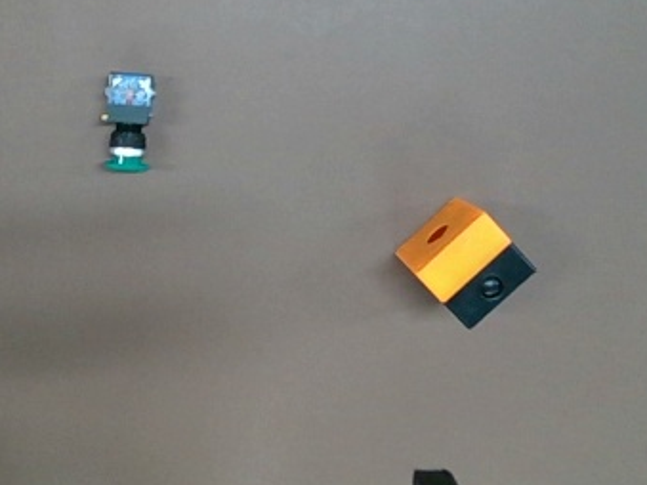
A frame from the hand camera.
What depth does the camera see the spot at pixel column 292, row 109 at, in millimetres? 613 mm
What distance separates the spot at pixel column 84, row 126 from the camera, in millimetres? 593 mm
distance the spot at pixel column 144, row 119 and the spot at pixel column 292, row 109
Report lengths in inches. 4.9 in
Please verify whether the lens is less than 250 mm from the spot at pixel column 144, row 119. no
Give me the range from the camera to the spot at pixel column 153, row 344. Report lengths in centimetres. 64.4 cm
